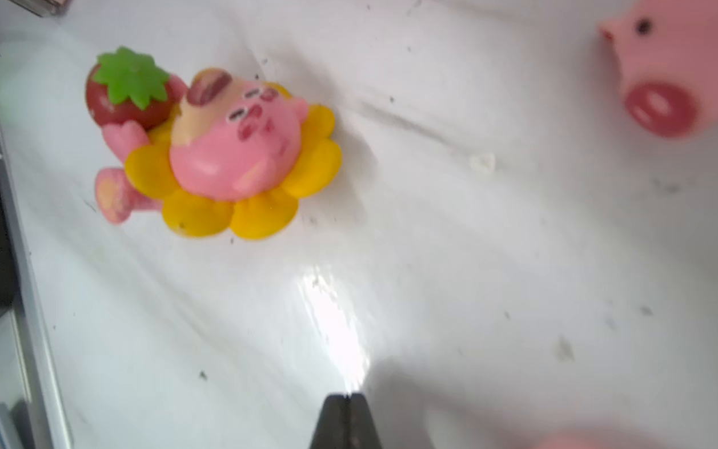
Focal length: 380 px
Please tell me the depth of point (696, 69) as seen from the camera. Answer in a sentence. It's roughly 6.8 cm from the lens.
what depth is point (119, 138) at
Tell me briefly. 9.6 cm, roughly.
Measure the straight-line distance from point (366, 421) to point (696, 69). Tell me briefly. ~8.9 cm
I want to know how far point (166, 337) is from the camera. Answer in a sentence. It's 13.3 cm away.
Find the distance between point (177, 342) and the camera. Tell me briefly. Estimated at 13.1 cm.
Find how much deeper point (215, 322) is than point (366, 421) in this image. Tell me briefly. 4.1 cm, approximately.
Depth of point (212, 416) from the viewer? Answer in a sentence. I'd say 12.4 cm.
